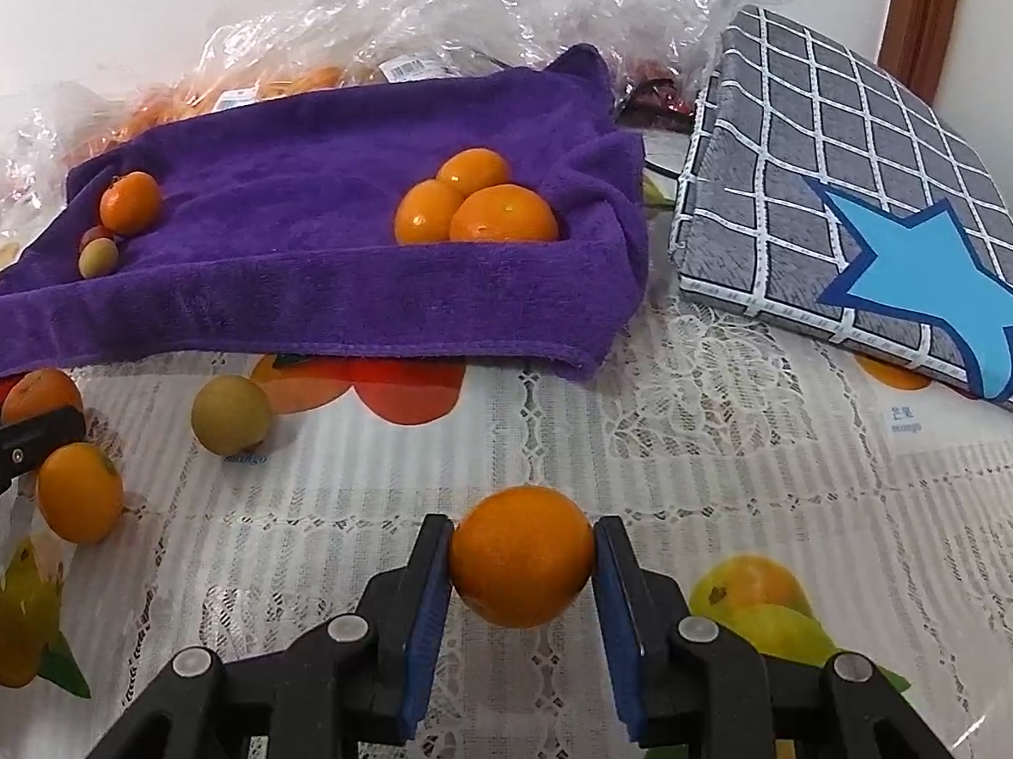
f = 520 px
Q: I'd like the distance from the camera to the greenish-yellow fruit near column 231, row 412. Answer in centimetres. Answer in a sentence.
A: From the lens, the greenish-yellow fruit near column 231, row 412 is about 14.8 centimetres away.
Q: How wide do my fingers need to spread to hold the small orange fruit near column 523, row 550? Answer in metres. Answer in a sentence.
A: The estimated width of the small orange fruit near column 523, row 550 is 0.032 metres.
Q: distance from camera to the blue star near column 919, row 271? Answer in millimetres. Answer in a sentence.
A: The blue star near column 919, row 271 sits 197 millimetres from the camera.
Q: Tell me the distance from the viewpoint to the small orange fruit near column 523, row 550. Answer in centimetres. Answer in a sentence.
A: The range from the camera to the small orange fruit near column 523, row 550 is 10.3 centimetres.
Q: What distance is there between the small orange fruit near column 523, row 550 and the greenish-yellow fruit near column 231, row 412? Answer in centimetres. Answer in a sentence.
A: Measured point to point, the small orange fruit near column 523, row 550 and the greenish-yellow fruit near column 231, row 412 are 10.7 centimetres apart.
